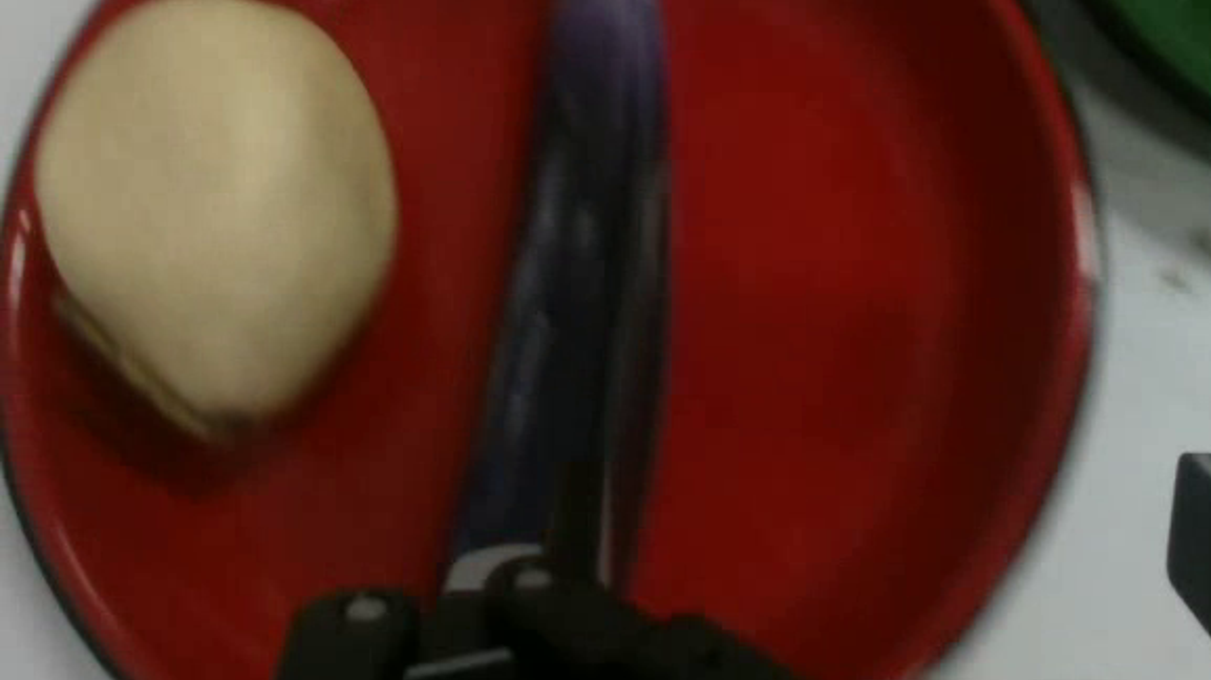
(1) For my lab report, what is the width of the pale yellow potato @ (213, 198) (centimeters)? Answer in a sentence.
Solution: The breadth of the pale yellow potato @ (213, 198) is about 8.6 centimeters.
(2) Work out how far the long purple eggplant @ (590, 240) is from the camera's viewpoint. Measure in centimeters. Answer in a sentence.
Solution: In this image, the depth of the long purple eggplant @ (590, 240) is roughly 27.8 centimeters.
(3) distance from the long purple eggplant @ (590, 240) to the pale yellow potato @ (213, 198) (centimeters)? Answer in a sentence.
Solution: The distance of the long purple eggplant @ (590, 240) from the pale yellow potato @ (213, 198) is about 7.9 centimeters.
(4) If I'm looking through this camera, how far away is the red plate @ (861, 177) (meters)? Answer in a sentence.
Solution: Relative to the camera, the red plate @ (861, 177) sits at a depth of 0.301 meters.
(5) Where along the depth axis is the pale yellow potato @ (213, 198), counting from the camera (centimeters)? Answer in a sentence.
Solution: From where the picture was taken, the pale yellow potato @ (213, 198) is about 26.6 centimeters away.
